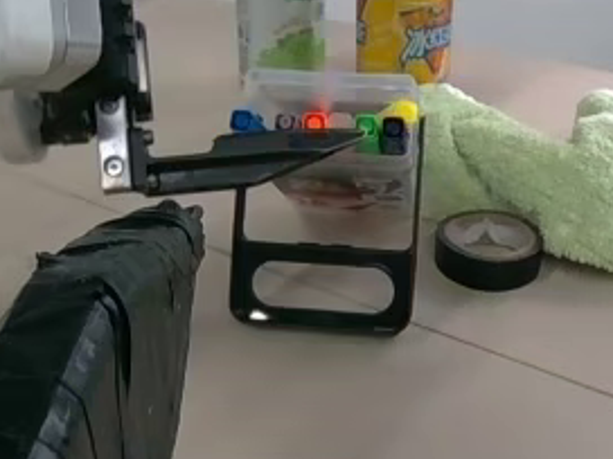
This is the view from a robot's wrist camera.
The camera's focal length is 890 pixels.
**From the camera's point of view, which is nearer: the surface at (600, 376) or the surface at (113, 21)?**
the surface at (113, 21)

**Based on this photo, what's the distance between the surface at (120, 428) and the surface at (481, 419), in inches?**
roughly 10.3 inches

**Please report the distance between the lens and the surface at (418, 16). I need it in inches.**
roughly 20.1 inches

**Compare the surface at (228, 385) with the surface at (120, 428): which one is closer to the camera?**
the surface at (120, 428)

**How far is the surface at (481, 419) from where the picture was taken, in inches?**
roughly 12.5 inches

**Measure the straight-line distance from the surface at (228, 385) to the surface at (418, 16). I need it in inches.**
roughly 10.6 inches

**From the camera, how far is the surface at (409, 136), in inches?**
roughly 12.8 inches

